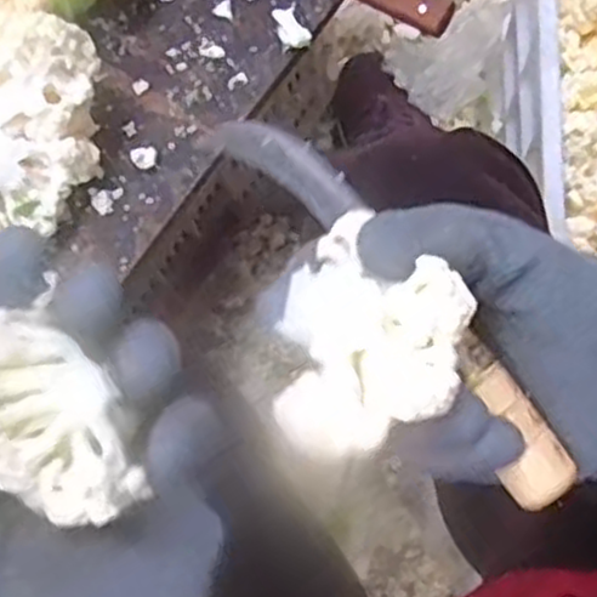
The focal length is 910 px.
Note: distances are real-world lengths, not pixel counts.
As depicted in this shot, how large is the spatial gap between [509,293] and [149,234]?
16.86 inches

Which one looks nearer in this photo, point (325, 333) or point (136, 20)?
point (325, 333)

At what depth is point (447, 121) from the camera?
0.99 meters

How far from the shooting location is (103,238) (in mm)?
690

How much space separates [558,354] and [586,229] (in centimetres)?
44.2

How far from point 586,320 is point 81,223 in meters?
0.47

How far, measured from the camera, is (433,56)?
966 mm

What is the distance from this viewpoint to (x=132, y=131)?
2.331 feet

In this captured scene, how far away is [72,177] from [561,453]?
444mm

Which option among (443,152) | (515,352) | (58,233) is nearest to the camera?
(515,352)

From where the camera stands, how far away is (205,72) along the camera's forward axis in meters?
0.72

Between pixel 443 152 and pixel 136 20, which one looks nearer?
pixel 443 152

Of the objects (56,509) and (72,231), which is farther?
(72,231)

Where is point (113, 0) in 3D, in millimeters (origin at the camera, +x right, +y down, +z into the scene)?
(-155, -249, 751)

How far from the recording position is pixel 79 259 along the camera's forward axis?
2.261 feet

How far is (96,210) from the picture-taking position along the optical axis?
2.273 feet

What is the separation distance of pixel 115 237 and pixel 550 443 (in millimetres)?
444

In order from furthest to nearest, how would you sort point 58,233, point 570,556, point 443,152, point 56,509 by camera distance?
point 58,233 → point 443,152 → point 570,556 → point 56,509

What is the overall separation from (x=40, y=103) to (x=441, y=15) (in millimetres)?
309

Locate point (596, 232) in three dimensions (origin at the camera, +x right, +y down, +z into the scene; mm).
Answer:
(235, -52, 708)

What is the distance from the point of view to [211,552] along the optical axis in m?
0.32

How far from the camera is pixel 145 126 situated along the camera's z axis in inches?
28.04

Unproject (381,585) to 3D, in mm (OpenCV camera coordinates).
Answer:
(80, 275, 885)
